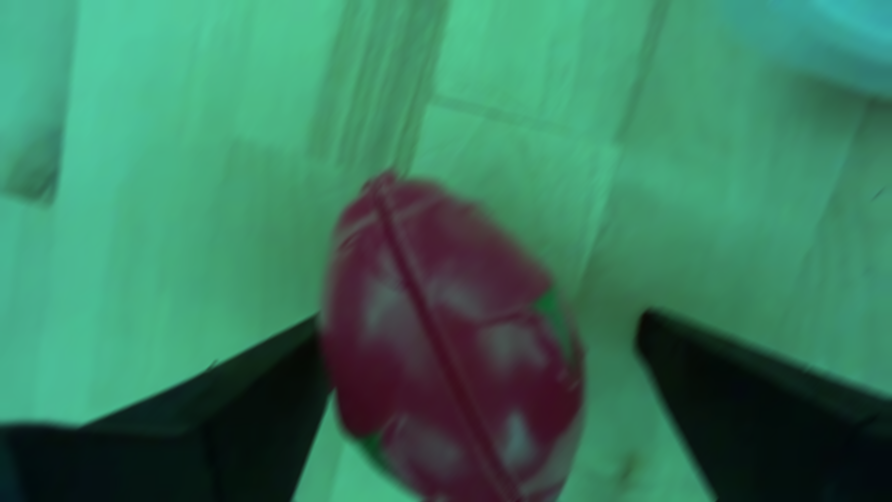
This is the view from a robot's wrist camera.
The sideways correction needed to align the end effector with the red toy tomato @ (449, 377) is 10 millimeters left.
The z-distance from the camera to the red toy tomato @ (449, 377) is 67 millimeters.
